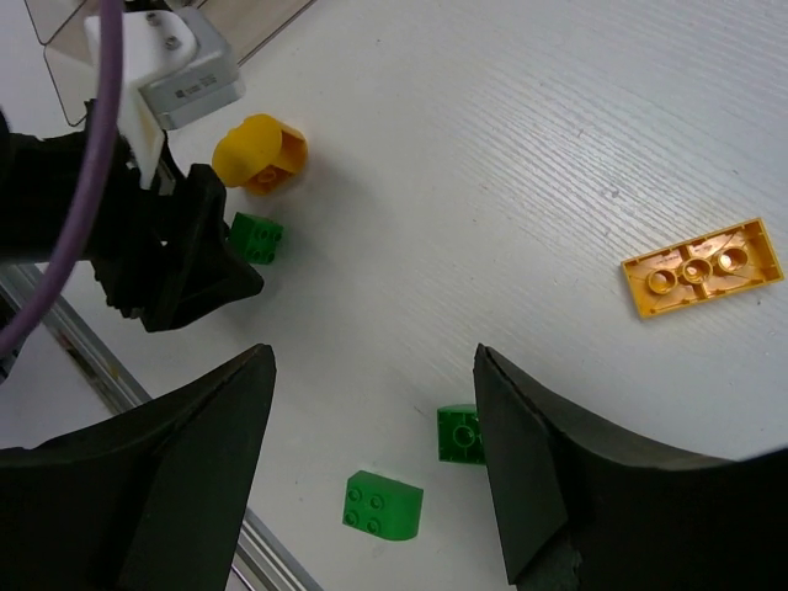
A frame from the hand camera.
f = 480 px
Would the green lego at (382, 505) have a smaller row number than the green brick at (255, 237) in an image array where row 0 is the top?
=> no
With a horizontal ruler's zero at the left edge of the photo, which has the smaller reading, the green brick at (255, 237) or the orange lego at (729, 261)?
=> the green brick
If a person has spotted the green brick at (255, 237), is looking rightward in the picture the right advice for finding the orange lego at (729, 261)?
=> yes
